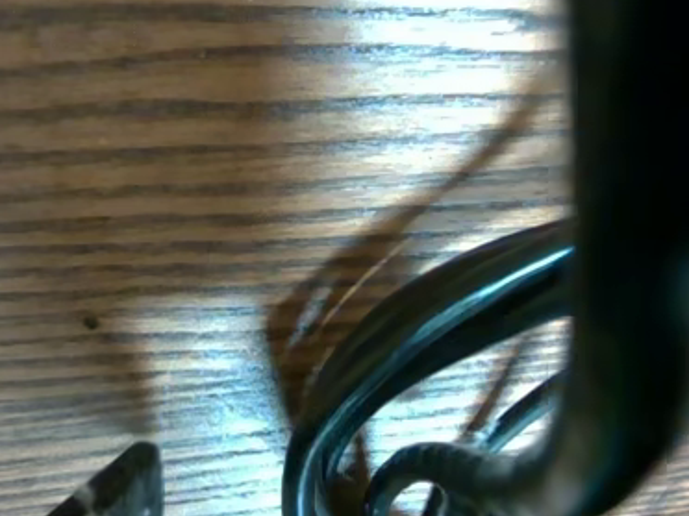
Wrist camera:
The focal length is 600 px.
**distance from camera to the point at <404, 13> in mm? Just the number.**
81

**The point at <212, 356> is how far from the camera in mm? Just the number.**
97

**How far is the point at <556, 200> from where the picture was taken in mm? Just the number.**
96

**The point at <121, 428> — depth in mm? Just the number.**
100

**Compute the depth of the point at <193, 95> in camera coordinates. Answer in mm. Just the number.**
80

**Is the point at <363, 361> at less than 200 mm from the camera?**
Yep.

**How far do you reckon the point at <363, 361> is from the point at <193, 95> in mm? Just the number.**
46

